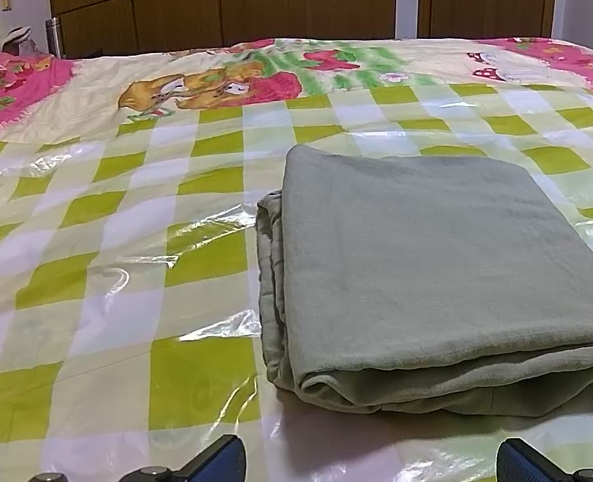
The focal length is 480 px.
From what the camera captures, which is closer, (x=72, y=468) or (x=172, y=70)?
(x=72, y=468)

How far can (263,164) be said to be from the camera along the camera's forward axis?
438 millimetres

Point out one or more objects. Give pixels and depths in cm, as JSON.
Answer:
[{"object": "green-and-white checked cover", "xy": [43, 304], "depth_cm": 29.6}, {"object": "grey-green pants", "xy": [432, 265], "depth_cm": 25.5}]

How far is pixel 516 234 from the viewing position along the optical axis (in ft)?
0.942

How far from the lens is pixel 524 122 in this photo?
534 mm

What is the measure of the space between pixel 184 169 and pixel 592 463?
0.414m

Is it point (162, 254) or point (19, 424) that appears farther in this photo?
point (162, 254)

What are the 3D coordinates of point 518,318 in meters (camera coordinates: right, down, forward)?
(0.101, 0.033, 0.203)

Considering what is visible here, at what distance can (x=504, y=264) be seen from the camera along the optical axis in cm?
25.6

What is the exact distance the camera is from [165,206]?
383 millimetres

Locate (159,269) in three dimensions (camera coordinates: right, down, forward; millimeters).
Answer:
(-91, 17, 313)

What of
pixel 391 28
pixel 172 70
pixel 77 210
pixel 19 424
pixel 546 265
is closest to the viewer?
pixel 19 424

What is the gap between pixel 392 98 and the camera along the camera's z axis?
606 millimetres

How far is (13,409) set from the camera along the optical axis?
22.1 centimetres

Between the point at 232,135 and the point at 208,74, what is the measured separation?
0.406 m

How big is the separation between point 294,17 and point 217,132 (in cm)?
193.3

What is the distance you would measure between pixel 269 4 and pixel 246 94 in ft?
5.753

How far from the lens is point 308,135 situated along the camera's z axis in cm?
52.0
